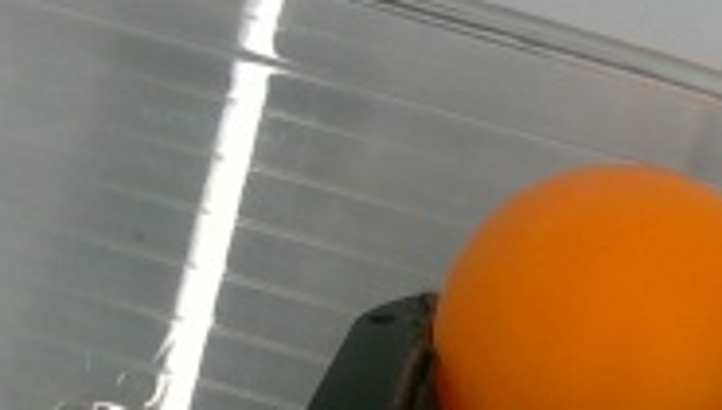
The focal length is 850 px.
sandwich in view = Nope
the orange ball @ (614, 353) observed depth = 6.7 cm
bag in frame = Nope
pixel (606, 376) z-depth = 6.7 cm
